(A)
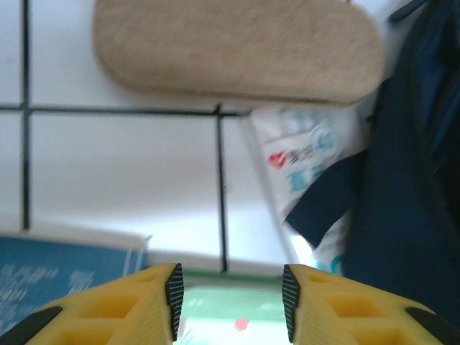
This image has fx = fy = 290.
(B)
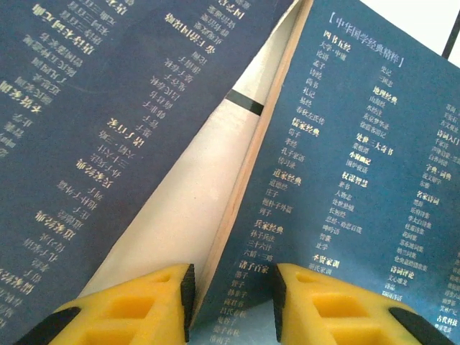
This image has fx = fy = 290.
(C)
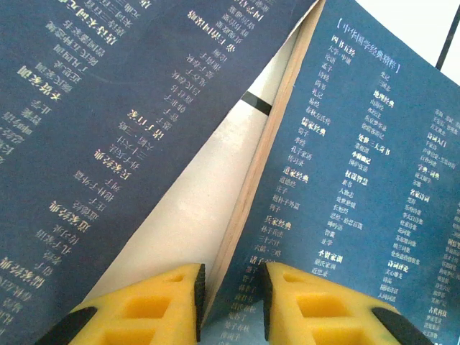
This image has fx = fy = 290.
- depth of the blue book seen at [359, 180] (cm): 10.3
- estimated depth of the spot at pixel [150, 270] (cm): 8.9
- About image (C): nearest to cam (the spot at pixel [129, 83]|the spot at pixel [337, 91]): spot at pixel [129, 83]
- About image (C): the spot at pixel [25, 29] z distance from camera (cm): 7.0
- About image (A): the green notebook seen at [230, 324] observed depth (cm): 14.6
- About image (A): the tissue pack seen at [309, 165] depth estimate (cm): 17.4
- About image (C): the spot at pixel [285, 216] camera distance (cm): 9.4
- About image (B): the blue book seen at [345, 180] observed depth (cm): 9.9
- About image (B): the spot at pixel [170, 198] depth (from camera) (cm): 9.1
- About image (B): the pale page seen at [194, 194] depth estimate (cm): 9.3
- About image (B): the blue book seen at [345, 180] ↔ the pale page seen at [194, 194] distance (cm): 5.2
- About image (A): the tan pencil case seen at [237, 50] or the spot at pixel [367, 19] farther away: spot at pixel [367, 19]
